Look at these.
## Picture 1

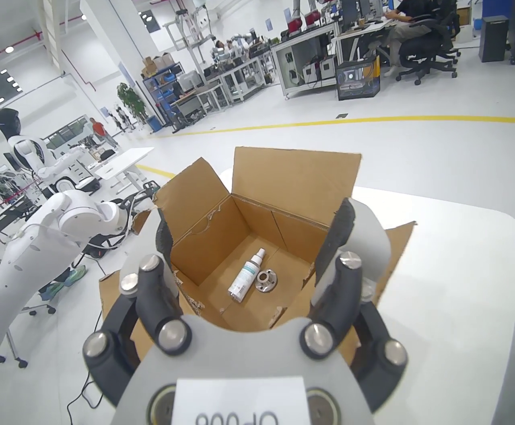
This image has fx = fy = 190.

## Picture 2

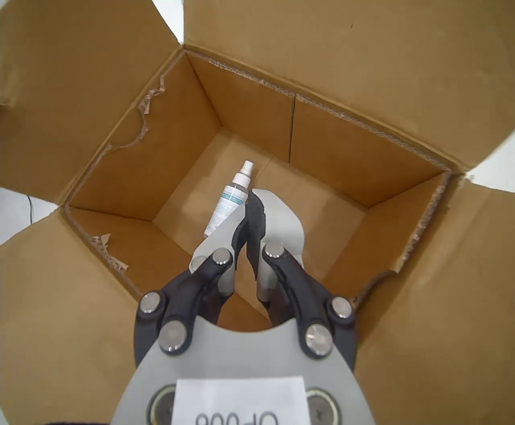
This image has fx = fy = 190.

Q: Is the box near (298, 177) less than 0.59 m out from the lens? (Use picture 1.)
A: yes
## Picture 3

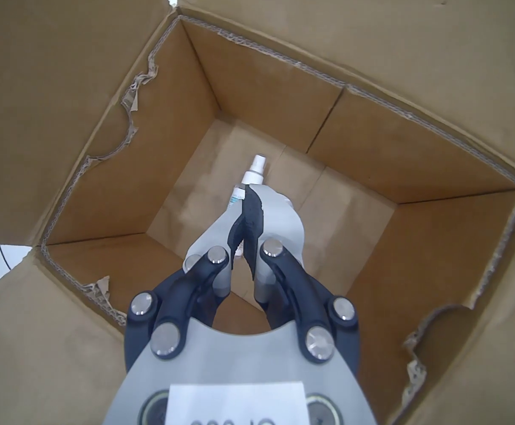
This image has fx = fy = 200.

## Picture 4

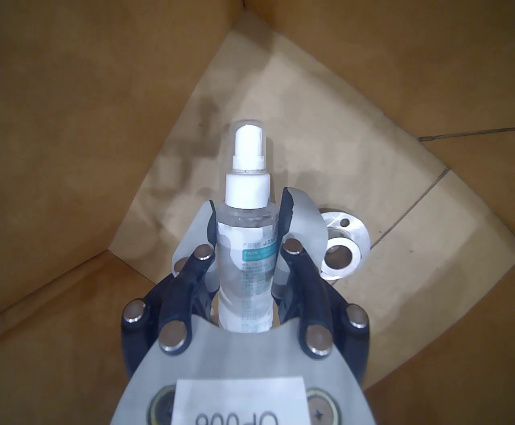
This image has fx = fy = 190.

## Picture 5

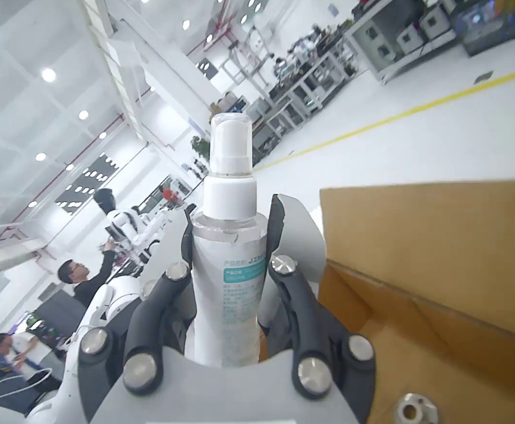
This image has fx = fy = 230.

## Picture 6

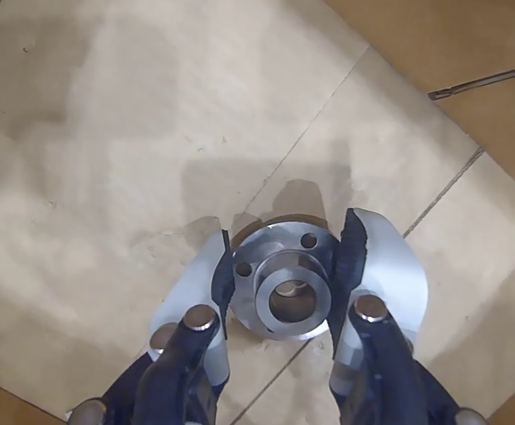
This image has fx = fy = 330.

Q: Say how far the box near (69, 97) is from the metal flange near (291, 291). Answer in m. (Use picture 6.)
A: Around 0.11 m.
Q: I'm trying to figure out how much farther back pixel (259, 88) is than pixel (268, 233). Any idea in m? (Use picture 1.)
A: Pixel (259, 88) is 4.53 m farther back.
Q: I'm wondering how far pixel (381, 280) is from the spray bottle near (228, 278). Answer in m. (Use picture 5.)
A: Straight line: 0.26 m.
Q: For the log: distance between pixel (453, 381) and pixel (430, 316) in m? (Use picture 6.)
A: Just about 0.04 m.
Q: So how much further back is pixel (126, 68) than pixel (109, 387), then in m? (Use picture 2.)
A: Pixel (126, 68) sits 0.06 m further back.
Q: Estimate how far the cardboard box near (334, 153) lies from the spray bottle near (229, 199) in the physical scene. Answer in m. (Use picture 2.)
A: Estimated: 0.15 m.
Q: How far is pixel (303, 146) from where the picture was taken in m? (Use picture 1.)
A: Roughly 2.09 m from the viewpoint.
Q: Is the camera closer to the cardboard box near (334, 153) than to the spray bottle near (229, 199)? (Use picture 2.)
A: yes
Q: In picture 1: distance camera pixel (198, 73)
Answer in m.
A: The camera is 5.25 m from pixel (198, 73).
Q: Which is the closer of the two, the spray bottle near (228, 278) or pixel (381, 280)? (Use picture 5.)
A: The closer one is the spray bottle near (228, 278).
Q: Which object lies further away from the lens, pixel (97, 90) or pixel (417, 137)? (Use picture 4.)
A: That would be pixel (417, 137).
